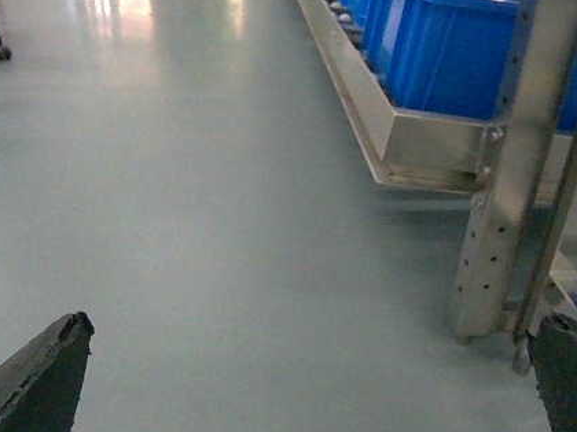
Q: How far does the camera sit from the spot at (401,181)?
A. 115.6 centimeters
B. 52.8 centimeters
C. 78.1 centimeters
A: C
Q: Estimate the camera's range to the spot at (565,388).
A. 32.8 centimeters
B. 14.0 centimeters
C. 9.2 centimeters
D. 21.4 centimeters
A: C
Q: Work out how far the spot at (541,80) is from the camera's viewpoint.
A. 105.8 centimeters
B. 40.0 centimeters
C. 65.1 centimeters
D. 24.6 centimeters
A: C
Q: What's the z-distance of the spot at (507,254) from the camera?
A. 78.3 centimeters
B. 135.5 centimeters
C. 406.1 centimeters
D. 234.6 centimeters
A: A
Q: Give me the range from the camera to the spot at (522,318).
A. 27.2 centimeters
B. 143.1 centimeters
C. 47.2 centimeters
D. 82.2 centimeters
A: D
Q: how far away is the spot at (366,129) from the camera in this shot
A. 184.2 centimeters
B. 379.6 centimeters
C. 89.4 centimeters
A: C
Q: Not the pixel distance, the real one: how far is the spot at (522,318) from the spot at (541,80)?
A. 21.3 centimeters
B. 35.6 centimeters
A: B
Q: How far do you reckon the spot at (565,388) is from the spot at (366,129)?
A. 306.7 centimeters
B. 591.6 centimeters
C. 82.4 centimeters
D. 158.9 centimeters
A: C
